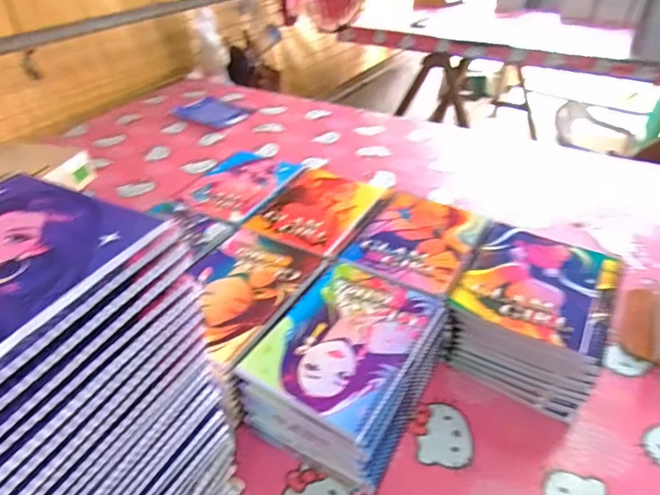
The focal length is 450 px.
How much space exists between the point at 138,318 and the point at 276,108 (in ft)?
3.714

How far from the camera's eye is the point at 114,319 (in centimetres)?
26.1

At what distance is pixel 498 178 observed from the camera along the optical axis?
3.516ft

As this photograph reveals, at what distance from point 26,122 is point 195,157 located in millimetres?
512

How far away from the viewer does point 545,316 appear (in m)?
0.516

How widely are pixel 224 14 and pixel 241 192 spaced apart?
4.176ft

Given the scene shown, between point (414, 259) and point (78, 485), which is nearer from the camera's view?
point (78, 485)

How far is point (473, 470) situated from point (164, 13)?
165.8cm

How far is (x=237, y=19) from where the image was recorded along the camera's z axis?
1760 mm

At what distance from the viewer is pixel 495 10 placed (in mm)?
2490

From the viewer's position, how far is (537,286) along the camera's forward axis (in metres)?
0.556

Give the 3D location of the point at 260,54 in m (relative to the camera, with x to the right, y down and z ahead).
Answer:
(-0.284, -0.789, 1.854)

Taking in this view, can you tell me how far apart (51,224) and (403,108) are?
7.105 ft

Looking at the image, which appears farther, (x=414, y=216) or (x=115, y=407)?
(x=414, y=216)

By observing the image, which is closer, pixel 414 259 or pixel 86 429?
pixel 86 429

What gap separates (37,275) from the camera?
24.8cm

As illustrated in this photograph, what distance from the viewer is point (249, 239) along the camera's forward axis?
2.130 ft

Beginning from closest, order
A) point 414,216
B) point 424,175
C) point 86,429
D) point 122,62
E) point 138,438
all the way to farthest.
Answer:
point 86,429 → point 138,438 → point 414,216 → point 424,175 → point 122,62

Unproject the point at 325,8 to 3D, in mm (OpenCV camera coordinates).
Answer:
(-18, -962, 1823)

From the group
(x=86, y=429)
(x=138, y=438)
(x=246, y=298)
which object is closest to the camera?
(x=86, y=429)

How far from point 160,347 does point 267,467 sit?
27.6cm

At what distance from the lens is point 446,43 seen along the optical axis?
80.11 inches

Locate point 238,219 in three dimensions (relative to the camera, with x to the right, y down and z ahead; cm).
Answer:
(-14.0, -4.3, 69.2)
